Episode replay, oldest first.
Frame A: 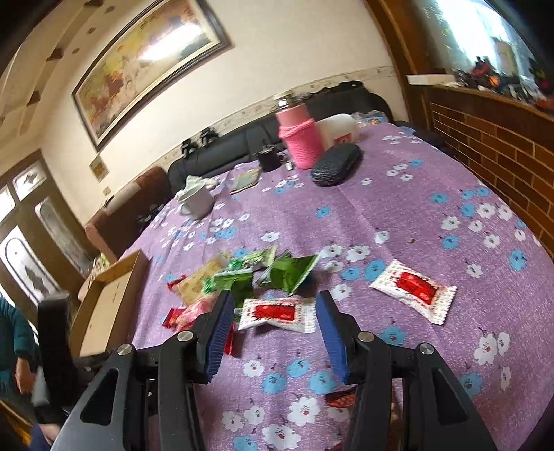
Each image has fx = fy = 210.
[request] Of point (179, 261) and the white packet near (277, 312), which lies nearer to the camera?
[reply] white packet near (277, 312)
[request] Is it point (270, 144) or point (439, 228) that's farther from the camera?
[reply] point (270, 144)
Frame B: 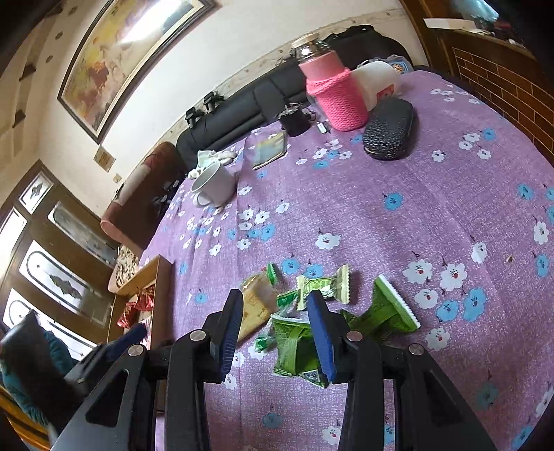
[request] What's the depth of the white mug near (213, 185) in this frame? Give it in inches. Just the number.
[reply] 15.4
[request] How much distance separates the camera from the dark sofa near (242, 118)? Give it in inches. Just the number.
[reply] 50.4
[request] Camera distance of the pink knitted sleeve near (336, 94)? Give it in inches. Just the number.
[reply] 10.8
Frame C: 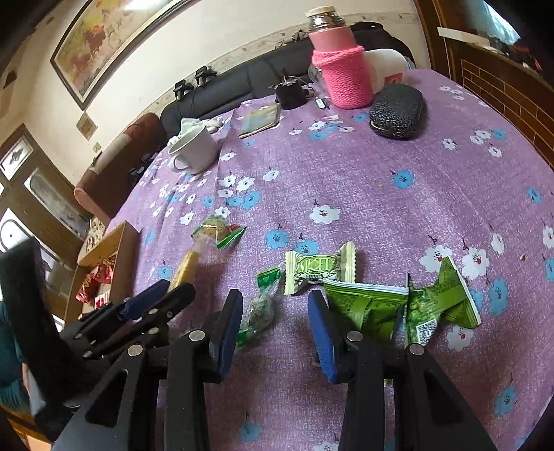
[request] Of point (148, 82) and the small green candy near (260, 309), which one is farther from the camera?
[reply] point (148, 82)
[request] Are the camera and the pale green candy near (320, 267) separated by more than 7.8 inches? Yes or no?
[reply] No.
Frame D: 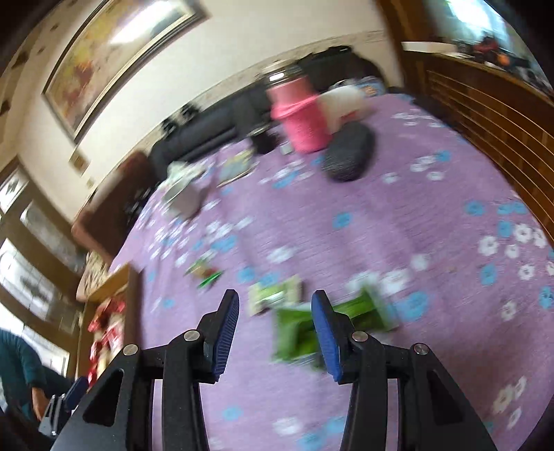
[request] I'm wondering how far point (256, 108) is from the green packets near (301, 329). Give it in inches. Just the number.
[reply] 55.3
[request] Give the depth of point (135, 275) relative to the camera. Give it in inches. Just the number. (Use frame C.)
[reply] 10.4
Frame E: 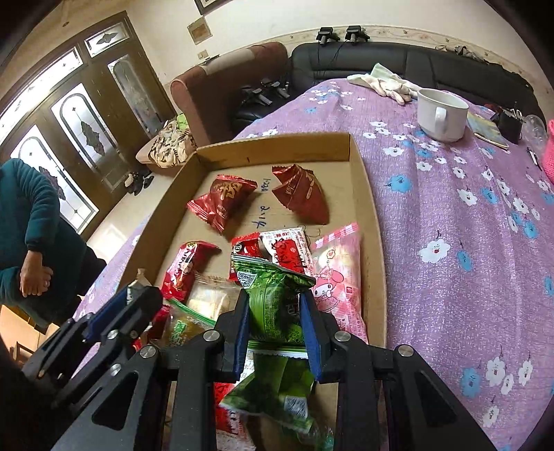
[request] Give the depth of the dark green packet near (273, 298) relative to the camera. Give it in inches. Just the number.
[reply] 4.1
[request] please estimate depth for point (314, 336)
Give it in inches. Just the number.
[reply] 3.1
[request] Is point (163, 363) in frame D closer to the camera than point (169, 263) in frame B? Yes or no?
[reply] Yes.
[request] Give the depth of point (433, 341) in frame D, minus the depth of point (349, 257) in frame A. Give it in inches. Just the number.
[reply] -3.9
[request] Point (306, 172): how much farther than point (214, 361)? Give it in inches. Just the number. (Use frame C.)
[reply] 6.4
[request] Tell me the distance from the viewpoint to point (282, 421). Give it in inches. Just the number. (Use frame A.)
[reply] 4.6
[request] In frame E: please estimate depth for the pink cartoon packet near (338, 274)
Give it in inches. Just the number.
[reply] 5.1
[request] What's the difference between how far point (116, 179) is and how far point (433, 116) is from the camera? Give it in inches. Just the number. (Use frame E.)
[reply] 80.2
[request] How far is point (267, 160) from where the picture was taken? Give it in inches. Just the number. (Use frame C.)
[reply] 11.1
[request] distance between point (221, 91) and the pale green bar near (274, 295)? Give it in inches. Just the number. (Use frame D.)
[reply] 65.7
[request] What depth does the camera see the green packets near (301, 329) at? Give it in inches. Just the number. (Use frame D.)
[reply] 6.5
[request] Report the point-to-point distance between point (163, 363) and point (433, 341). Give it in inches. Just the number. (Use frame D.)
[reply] 7.4
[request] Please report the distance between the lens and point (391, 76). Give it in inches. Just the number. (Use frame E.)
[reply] 13.2
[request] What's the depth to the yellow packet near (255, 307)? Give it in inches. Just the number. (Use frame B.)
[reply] 8.2
